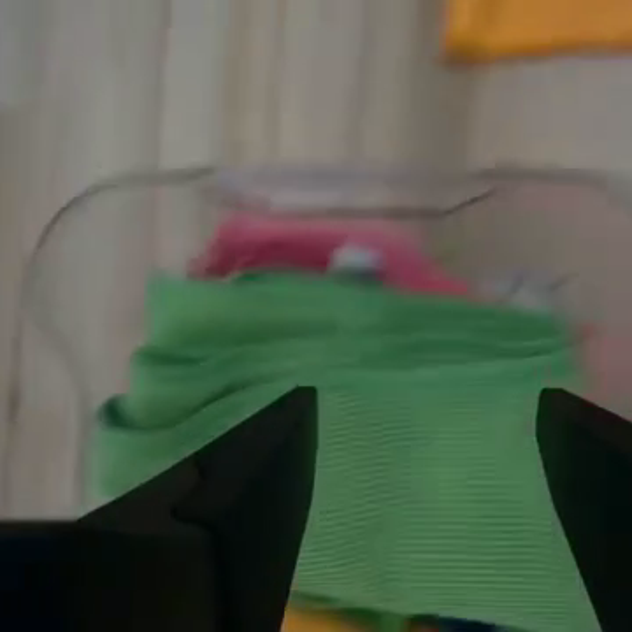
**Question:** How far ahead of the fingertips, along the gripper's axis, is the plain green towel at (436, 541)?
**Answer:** 2.8 cm.

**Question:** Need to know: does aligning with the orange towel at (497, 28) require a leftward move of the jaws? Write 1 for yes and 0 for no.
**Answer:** 0

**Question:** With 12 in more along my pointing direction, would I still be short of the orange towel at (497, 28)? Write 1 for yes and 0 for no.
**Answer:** 0

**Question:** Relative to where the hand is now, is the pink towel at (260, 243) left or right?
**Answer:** Left.

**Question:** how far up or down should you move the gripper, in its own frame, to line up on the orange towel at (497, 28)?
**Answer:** Up: 8.8 cm.

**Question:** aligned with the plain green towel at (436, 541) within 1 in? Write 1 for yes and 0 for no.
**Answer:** 0

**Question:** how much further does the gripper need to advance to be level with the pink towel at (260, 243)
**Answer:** 6.4 cm.

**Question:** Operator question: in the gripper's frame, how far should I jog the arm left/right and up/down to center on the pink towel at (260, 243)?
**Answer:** Left: 4.7 cm and up: 2.1 cm.

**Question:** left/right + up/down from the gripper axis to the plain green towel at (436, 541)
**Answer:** Right: 0.3 cm and down: 5.4 cm.

